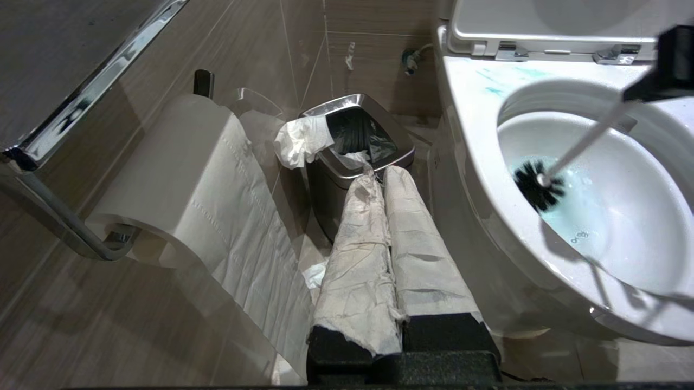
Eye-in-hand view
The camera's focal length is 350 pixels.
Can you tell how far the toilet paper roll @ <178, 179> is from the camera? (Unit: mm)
The camera is separated from the toilet paper roll @ <178, 179> by 210 millimeters.
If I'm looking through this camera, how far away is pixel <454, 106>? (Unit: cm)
The depth of pixel <454, 106> is 55.1 centimeters.
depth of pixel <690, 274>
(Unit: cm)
The depth of pixel <690, 274> is 42.8 centimeters.
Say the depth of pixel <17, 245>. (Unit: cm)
Pixel <17, 245> sits 20.5 centimeters from the camera.
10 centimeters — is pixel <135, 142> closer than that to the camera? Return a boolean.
false
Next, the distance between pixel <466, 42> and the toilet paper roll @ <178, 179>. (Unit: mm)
As the crow flies, pixel <466, 42> to the toilet paper roll @ <178, 179> is 554 millimeters.
